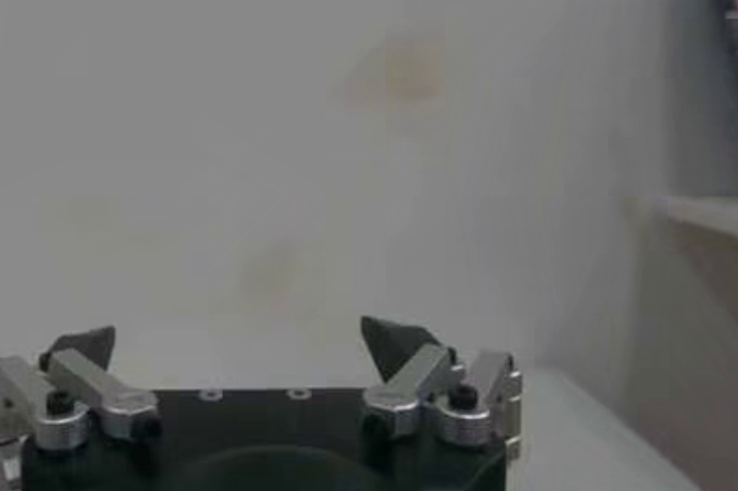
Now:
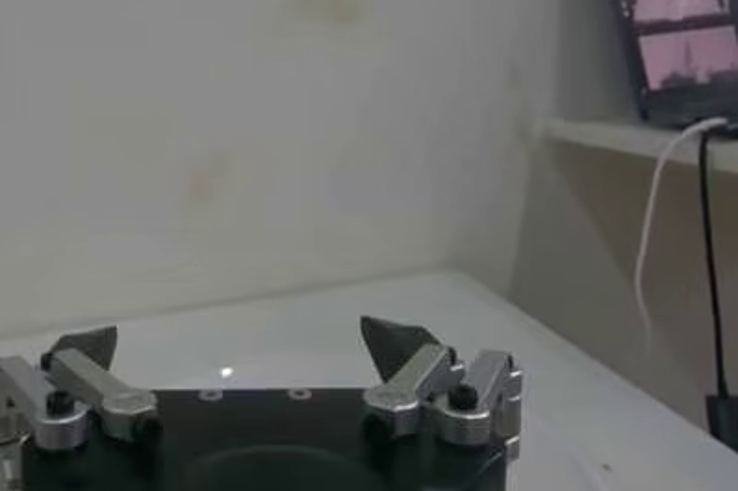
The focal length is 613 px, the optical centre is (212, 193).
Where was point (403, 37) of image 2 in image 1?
[474, 112]
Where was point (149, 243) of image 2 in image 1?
[200, 340]
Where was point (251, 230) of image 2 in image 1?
[310, 326]
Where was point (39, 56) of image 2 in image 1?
[84, 152]
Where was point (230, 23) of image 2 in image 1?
[279, 108]
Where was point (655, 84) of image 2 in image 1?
out of view
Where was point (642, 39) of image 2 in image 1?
out of view
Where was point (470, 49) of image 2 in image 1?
[555, 120]
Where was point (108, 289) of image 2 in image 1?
[159, 388]
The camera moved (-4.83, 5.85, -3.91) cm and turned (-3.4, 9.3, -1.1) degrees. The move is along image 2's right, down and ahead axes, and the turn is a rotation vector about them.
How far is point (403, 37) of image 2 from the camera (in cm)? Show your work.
Match in image 1: (474, 112)
Lens distortion: small
With the camera's turn undone = (474, 112) rotated by (3.4, -9.3, 1.1) degrees = (367, 84)
Shift in y = 84 − 37 = 47 px
Pixels from centre = 84 − 193 = -109 px
Depth = (focal length × move down − pixels from centre × move ahead) / shift = (613 × 5.85 − (-109) × (-3.91)) / 47 = (3586.05 − 426.19) / 47 = 3159.86 / 47 = 67.2 cm
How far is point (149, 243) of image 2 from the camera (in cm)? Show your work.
Match in image 1: (200, 340)
Lens distortion: small
With the camera's turn undone = (200, 340) rotated by (3.4, -9.3, 1.1) degrees = (98, 303)
Shift in y = 303 − 243 = 60 px
Pixels from centre = 303 − 193 = 110 px
Depth = (focal length × move down − pixels from centre × move ahead) / shift = (613 × 5.85 − 110 × (-3.91)) / 60 = (3586.05 − (-430.1)) / 60 = 4016.15 / 60 = 66.9 cm
